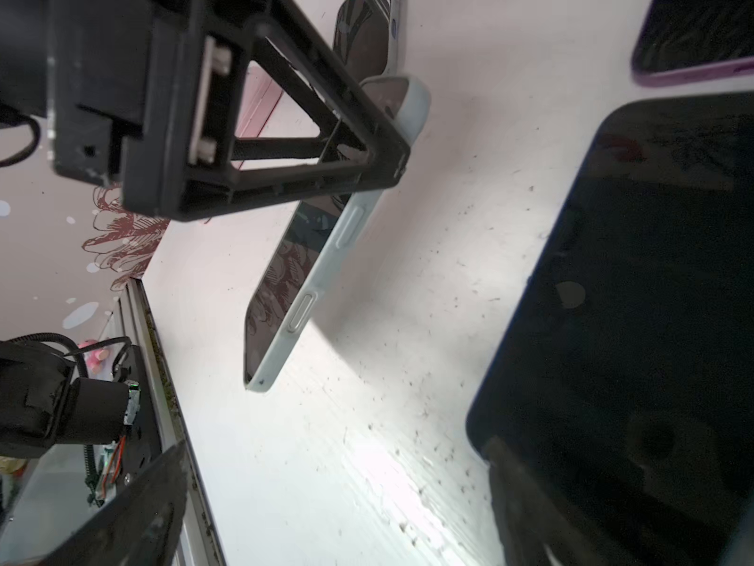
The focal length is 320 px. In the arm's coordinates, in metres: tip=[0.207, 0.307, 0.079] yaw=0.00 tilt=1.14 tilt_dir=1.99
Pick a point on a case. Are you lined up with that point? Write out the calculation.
Case: pixel (315, 277)
Where the gripper would land if lowered straight down: (444, 465)
Error right in the picture ≈ -0.017 m
Error up in the picture ≈ 0.067 m
Picture right, in the arm's axes = (cos(yaw), sin(yaw)) = (cos(0.00), sin(0.00)) = (1.000, 0.000)
Picture up, in the arm's axes = (-sin(yaw), cos(yaw)) = (0.000, 1.000)
Move = error right × picture right + error up × picture up = -0.017 × (1.000, 0.000) + 0.067 × (0.000, 1.000) = (-0.017, 0.067) m
Target = tip + move = (0.207, 0.307) + (-0.017, 0.067) = (0.190, 0.374) m
Length of the move = √((-0.017)² + 0.067²) = 0.069 m
Lined up (within 0.02 m)? 0.069 ≥ 0.02, so no
